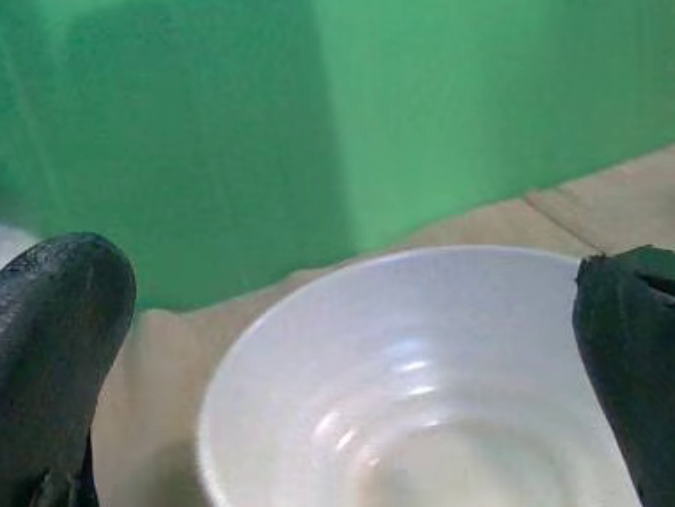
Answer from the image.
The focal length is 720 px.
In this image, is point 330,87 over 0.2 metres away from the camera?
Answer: yes
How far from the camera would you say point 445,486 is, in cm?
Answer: 25.9 centimetres
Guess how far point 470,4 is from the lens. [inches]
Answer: 15.5 inches
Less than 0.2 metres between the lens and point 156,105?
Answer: no
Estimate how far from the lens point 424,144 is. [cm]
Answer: 41.9 centimetres
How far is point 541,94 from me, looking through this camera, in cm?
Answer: 43.7 centimetres
